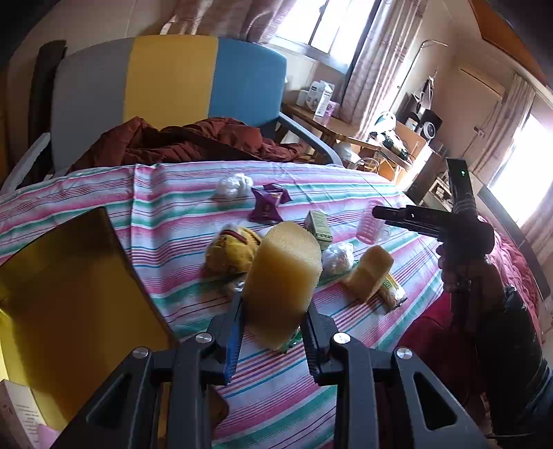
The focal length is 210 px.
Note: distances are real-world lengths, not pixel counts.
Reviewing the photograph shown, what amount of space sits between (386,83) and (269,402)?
1.91 metres

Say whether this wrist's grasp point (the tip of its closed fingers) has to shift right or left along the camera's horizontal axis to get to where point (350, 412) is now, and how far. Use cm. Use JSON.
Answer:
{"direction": "right", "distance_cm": 2.1}

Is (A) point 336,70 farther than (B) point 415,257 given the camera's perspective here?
Yes

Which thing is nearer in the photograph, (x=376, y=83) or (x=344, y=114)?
(x=376, y=83)

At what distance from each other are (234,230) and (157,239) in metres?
0.12

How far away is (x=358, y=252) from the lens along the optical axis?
386mm

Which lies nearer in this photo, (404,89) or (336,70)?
(336,70)

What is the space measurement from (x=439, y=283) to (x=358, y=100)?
1.44 meters

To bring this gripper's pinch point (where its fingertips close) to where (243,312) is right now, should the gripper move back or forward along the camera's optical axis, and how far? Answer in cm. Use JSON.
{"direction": "back", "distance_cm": 3.1}

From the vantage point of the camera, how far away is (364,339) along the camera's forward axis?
9.98 inches

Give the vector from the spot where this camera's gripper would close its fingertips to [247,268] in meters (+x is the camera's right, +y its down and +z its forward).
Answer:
(-0.028, -0.003, 0.117)

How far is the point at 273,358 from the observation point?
0.21m

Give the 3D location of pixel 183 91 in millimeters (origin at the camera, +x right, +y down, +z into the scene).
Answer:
(-367, -624, 669)

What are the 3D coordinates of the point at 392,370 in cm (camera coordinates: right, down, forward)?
(4.3, 4.7, 5.7)

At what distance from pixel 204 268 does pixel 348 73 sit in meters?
1.70

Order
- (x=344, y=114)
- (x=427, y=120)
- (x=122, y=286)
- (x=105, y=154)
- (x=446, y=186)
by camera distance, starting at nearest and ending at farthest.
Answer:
(x=122, y=286)
(x=105, y=154)
(x=344, y=114)
(x=427, y=120)
(x=446, y=186)

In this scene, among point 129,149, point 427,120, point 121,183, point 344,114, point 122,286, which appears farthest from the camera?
point 427,120

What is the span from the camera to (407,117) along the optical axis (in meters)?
1.79

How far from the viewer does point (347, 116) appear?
4.489 ft

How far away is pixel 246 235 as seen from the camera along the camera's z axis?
270 mm

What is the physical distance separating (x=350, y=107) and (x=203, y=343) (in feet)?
5.73

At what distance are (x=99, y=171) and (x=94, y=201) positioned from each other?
11.1 cm

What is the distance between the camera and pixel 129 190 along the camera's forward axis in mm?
308

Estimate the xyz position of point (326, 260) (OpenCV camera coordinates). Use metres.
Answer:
(0.083, 0.029, 0.311)

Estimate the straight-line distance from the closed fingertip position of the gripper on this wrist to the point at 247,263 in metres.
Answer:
0.12

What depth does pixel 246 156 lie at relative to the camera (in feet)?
1.75

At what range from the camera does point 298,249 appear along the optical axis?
0.10 meters
